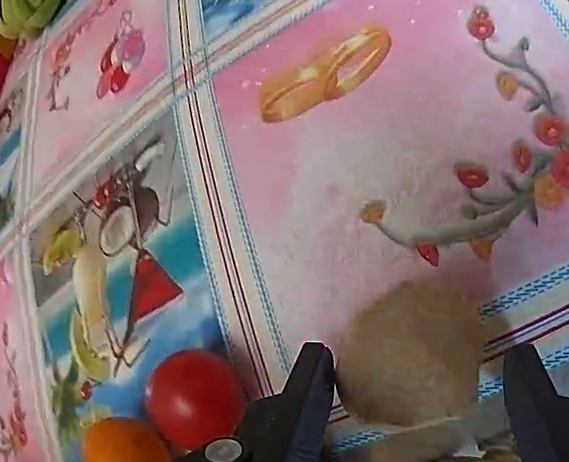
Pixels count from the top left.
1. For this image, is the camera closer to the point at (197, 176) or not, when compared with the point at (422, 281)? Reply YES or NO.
NO
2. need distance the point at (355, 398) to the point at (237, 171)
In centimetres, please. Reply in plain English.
About 10.1cm, straight-line.
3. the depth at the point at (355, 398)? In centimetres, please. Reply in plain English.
Somewhere near 10.6cm.
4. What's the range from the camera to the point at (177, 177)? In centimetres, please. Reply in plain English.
It's about 19.8cm away.
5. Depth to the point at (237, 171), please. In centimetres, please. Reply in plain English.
It's 18.1cm away.
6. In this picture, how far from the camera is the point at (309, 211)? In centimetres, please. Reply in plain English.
16.1cm.
